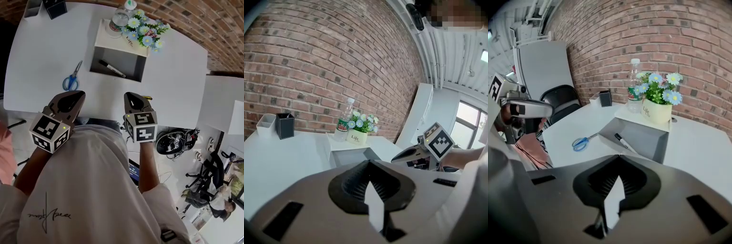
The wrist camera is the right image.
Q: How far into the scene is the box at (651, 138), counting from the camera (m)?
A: Maybe 0.262 meters.
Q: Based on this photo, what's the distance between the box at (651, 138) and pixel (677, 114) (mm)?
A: Close to 337 millimeters.
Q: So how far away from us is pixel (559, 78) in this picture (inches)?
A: 25.0 inches, roughly.
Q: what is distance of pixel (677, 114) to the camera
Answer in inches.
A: Roughly 14.4 inches from the viewpoint.
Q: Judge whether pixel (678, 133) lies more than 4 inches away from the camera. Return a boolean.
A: True
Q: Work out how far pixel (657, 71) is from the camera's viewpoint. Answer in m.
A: Roughly 0.313 meters from the viewpoint.
